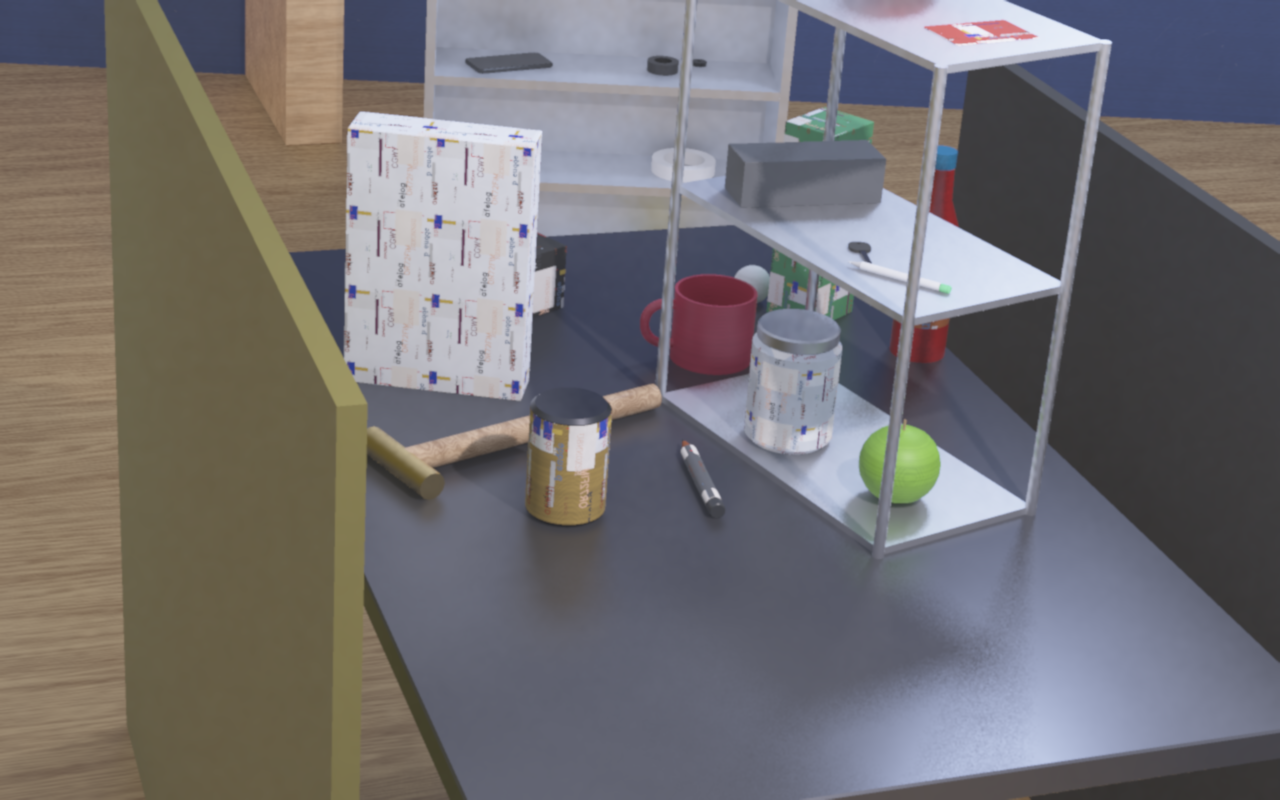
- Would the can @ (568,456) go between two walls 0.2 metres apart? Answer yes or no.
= Yes.
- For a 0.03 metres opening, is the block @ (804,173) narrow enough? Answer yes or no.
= No.
